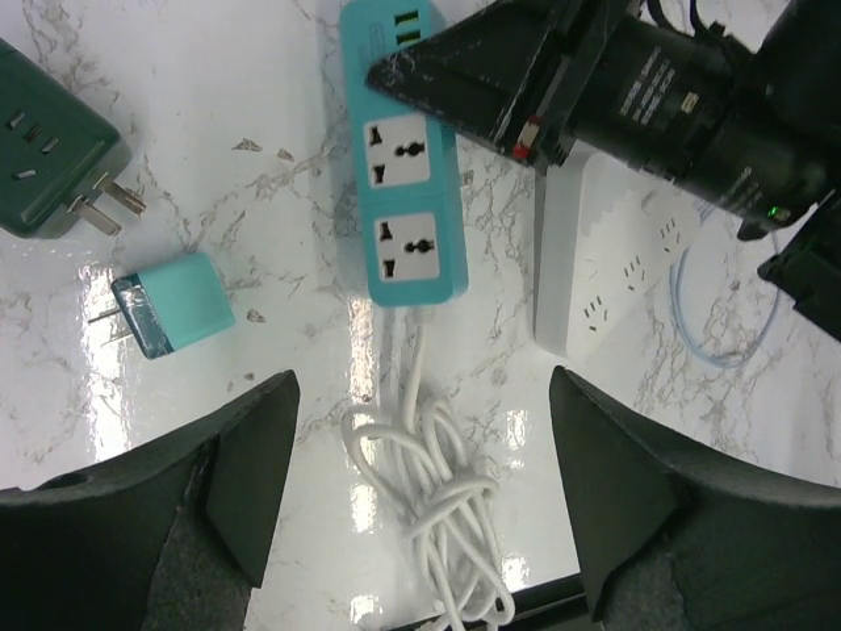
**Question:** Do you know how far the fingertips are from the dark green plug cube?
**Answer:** 0.166 m from the fingertips.

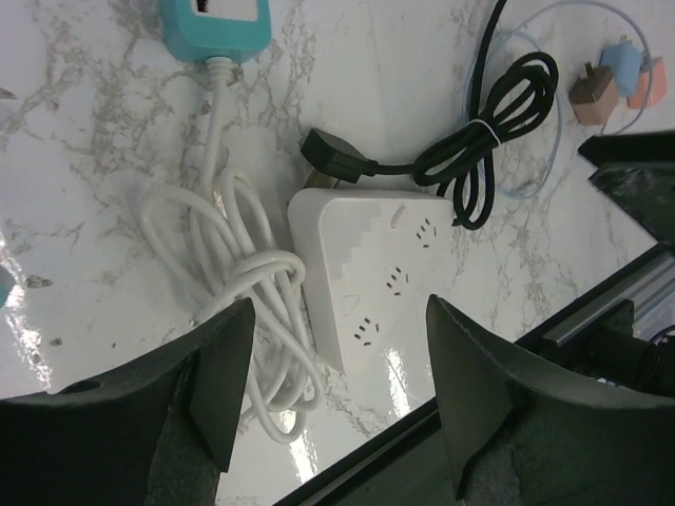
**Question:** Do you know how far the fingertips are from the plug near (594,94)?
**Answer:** 0.398 m from the fingertips.

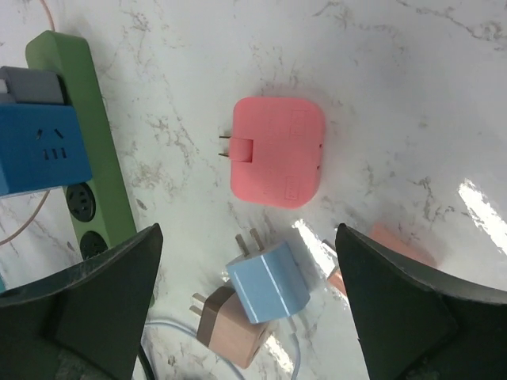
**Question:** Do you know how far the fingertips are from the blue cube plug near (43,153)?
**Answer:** 0.165 m from the fingertips.

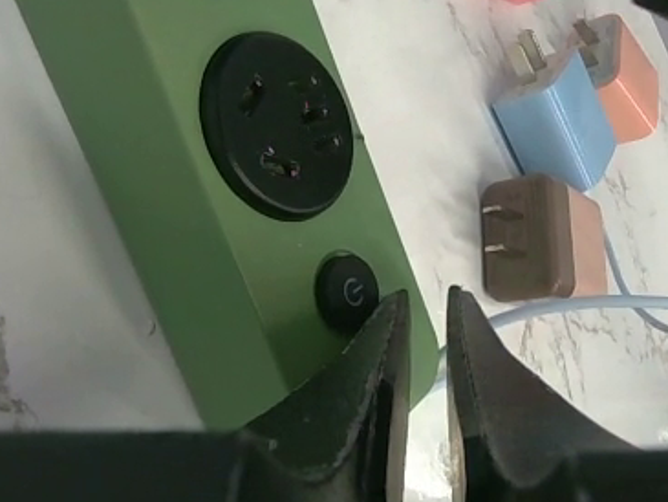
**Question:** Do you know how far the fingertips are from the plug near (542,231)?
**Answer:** 0.090 m from the fingertips.

